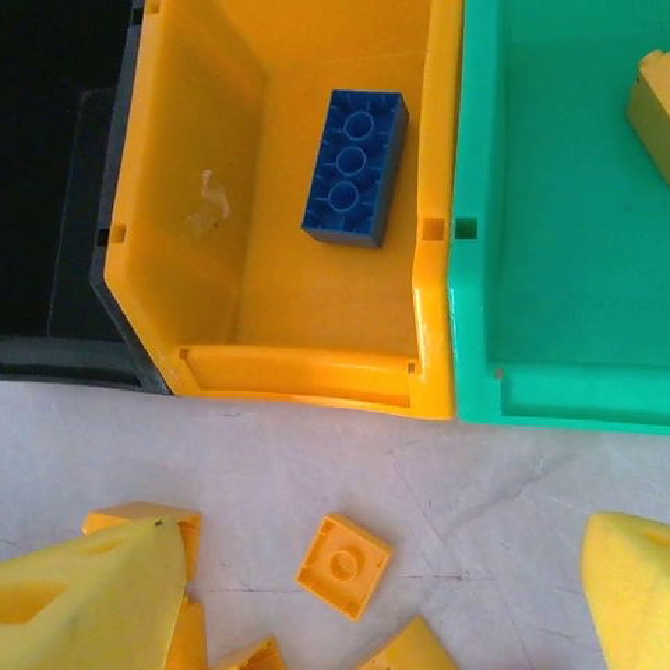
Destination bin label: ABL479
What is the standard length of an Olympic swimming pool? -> An Olympic swimming pool is 50 metres long.
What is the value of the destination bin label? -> The destination bin label is ABL479.
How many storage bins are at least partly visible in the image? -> Three bins.
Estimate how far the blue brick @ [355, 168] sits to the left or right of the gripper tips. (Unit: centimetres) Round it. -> 1 left
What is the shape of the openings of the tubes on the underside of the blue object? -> The openings of the tubes are circular.
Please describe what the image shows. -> The image shows a row of coloured plastic bins, some holding toy building bricks, with further bricks lying on a pale surface in front of them and yellow gripper fingers at the lower edges.
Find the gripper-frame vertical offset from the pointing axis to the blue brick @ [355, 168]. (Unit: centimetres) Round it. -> 3 up
